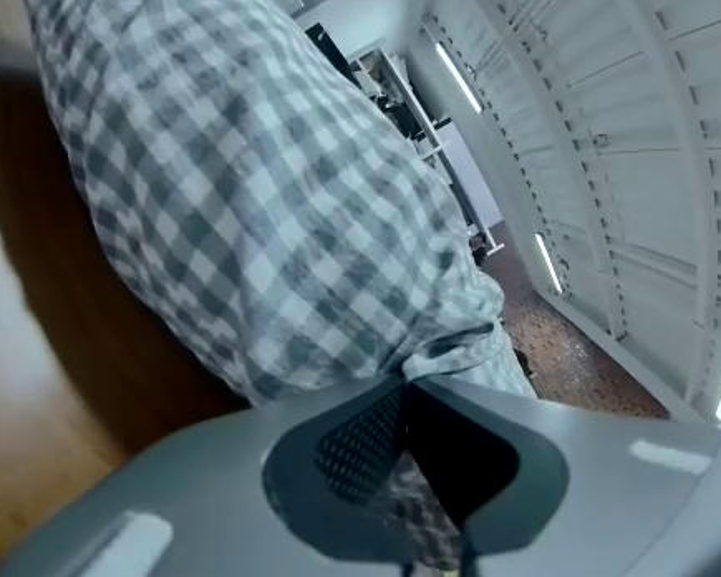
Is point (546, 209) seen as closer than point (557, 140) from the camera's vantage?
No

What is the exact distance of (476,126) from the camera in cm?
320.3

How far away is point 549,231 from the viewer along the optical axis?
10.862 ft

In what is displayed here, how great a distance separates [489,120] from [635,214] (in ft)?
8.05

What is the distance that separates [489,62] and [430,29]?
1.12m

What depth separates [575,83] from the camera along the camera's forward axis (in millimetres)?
1362

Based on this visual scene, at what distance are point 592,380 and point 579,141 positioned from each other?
3103 mm

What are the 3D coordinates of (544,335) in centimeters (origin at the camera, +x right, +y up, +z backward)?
(304.8, -89.3, -359.1)

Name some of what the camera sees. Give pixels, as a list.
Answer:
- pillowcase [236,171]

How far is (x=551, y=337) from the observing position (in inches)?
137.31

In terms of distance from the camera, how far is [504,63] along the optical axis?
77.34 inches

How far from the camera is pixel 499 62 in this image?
2016 millimetres

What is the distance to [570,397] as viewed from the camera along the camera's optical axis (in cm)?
258.8

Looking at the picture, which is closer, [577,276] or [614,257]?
[614,257]

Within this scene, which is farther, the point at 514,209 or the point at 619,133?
the point at 514,209

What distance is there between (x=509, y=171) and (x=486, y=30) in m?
2.08

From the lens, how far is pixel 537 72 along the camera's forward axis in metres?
1.66

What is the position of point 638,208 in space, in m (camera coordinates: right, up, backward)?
(2.671, 0.704, -1.477)
